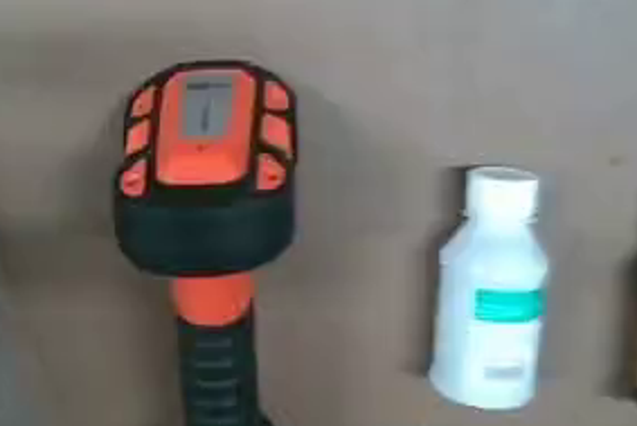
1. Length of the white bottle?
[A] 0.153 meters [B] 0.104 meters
[B] 0.104 meters
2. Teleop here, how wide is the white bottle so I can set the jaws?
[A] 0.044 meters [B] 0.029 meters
[A] 0.044 meters
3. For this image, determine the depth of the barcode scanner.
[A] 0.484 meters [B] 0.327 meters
[B] 0.327 meters
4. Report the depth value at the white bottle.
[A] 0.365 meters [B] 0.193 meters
[A] 0.365 meters
